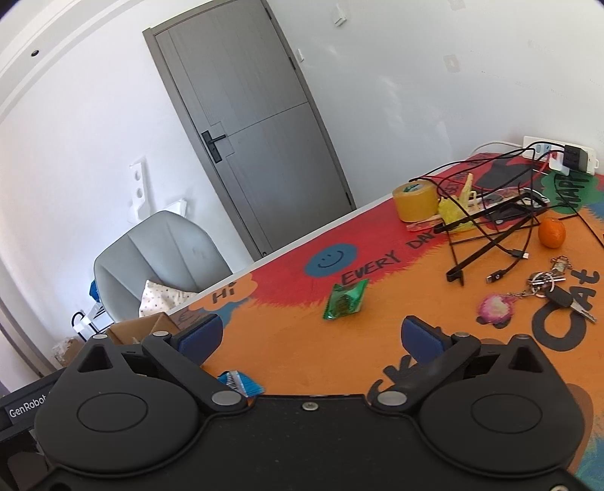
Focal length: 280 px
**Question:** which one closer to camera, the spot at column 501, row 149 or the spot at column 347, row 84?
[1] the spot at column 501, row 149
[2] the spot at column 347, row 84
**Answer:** 1

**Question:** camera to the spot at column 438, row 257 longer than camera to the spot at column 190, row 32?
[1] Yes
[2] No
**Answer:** 2

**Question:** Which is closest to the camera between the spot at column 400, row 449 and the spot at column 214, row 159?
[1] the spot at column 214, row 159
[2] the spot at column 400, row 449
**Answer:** 2

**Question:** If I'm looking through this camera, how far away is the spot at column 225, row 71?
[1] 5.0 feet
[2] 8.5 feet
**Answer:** 1

